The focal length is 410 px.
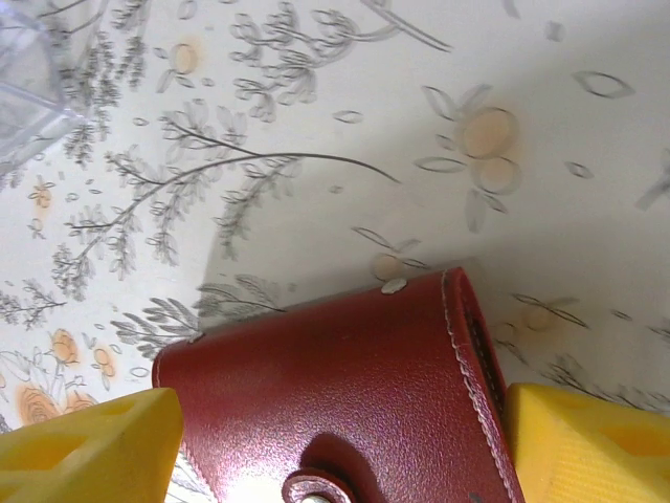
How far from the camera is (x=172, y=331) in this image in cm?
15.6

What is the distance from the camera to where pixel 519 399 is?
0.283ft

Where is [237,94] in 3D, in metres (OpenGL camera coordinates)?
(-0.030, 0.047, -0.121)

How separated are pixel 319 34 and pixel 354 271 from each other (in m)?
0.065

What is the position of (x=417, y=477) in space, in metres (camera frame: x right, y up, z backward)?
(0.018, -0.052, -0.093)

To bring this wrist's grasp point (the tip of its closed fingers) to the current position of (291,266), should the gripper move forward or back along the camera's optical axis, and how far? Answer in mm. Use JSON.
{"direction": "forward", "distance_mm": 33}

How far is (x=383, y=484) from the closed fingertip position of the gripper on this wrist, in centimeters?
2.2

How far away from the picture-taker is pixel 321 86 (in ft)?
0.360

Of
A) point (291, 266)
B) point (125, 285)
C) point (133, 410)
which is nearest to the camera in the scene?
point (133, 410)

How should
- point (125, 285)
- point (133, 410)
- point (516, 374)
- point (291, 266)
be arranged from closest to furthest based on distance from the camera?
1. point (133, 410)
2. point (516, 374)
3. point (291, 266)
4. point (125, 285)

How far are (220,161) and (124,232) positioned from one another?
0.055 metres

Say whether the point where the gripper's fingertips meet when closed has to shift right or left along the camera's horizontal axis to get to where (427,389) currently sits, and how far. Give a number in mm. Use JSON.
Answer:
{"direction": "right", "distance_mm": 18}

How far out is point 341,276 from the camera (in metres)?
0.120

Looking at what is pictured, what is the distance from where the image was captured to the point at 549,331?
3.92 inches

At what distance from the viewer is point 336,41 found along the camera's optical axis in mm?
106

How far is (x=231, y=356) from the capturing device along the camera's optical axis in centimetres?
11.6

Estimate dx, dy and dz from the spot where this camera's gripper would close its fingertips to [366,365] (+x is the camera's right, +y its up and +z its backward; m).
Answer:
(0.006, 0.009, -0.002)

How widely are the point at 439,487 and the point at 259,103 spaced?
11.0 centimetres

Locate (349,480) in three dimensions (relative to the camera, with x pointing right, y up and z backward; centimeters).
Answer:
(0.3, -5.6, -10.0)

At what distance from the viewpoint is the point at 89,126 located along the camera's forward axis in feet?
0.492

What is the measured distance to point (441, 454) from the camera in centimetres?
9.0

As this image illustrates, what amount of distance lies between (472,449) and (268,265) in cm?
7.7

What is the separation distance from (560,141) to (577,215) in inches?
0.66

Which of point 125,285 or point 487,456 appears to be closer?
point 487,456

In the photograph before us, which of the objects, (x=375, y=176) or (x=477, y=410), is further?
(x=375, y=176)

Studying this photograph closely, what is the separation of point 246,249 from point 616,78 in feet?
0.347

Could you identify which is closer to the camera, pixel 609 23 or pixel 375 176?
pixel 609 23
